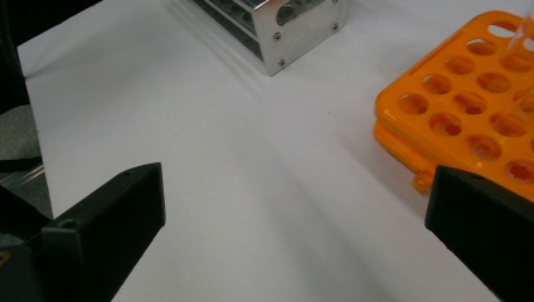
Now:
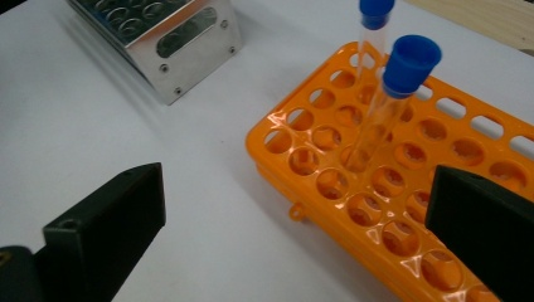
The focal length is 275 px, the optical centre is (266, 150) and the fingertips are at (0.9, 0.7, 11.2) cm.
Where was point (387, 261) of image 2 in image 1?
out of view
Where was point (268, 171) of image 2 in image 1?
[397, 136]
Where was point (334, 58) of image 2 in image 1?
[469, 27]
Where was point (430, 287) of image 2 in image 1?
out of view
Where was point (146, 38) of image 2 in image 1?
[273, 2]
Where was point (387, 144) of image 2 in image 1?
out of view
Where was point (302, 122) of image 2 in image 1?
[439, 87]
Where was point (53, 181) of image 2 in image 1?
[160, 139]
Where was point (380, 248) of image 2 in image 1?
out of view
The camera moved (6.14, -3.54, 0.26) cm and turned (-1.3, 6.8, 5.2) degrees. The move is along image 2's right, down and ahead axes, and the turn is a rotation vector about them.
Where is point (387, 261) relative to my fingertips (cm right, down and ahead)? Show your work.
Match in image 1: out of view, so can't triangulate
Depth by eye ≈ 13.9 cm
Right of the camera = (x - centre x) · depth / focal length = (387 - 266) · 13.9 / 275 = 6.1 cm
Down from the camera = (y - centre y) · depth / focal length = (261 - 150) · 13.9 / 275 = 5.6 cm
From the fingertips = (right, down, depth) - fingertips = (6.1, 5.6, 13.9) - (0.9, 0.7, 11.2) = (5.2, 4.9, 2.7) cm
Would the fingertips close on that exact spot? no
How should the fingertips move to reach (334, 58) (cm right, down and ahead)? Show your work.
Match in image 1: (469, 27)
Lens distortion: small
Without the rotation = (469, 27) rotated by (1.3, -6.8, -5.2) degrees = (413, 13)
Disparity in x = 413 - 334 = 79 px
Pixels from centre = 413 - 266 = 147 px
Depth = (focal length · move right - pixels from centre · move ahead) / disparity = (275 · 6.14 - 147 · 0.26) / 79 = (1688.5 - 38.22) / 79 = 1650.28 / 79 = 20.9 cm
Right of the camera = (x - centre x) · depth / focal length = (334 - 266) · 20.9 / 275 = 5.2 cm
Down from the camera = (y - centre y) · depth / focal length = (58 - 150) · 20.9 / 275 = -7.0 cm
From the fingertips = (right, down, depth) - fingertips = (5.2, -7.0, 20.9) - (0.9, 0.7, 11.2) = (4.3, -7.7, 9.7) cm
Would the fingertips close on that exact spot? no
